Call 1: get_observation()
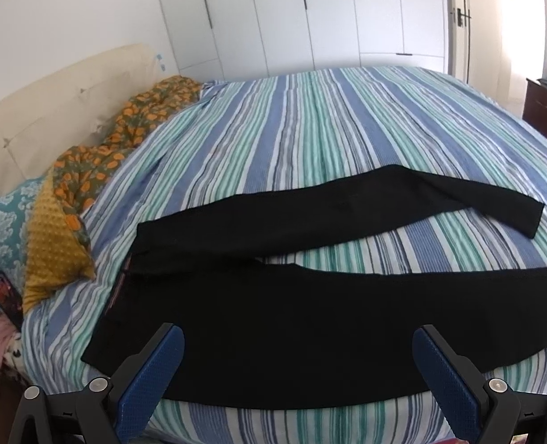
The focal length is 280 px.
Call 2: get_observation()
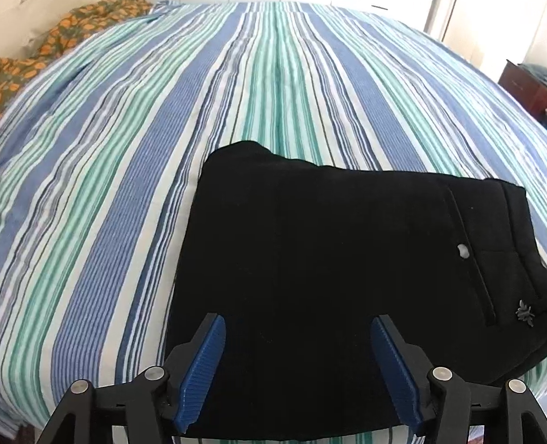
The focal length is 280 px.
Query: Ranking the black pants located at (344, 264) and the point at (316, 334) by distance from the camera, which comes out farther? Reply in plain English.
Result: The black pants located at (344, 264) are more distant.
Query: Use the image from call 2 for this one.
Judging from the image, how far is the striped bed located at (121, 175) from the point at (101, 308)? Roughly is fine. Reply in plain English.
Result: 167 millimeters or so.
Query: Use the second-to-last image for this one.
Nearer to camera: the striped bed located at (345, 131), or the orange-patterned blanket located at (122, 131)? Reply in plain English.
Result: The striped bed is the nearer one.
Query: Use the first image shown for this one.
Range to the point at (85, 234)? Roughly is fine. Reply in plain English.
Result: The camera is 505 millimeters from the point at (85, 234).
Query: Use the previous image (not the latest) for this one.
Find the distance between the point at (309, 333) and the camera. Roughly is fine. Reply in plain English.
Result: About 311 millimeters from the camera.
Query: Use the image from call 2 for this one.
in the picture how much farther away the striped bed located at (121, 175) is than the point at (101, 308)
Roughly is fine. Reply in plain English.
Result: Roughly 107 millimeters.
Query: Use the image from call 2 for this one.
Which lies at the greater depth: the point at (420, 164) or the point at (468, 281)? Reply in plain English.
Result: The point at (420, 164) is further away.
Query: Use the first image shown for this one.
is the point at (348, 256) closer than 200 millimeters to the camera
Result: nope
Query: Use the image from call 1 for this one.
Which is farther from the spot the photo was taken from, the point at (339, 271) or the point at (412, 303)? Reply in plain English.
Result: The farther one is the point at (339, 271).
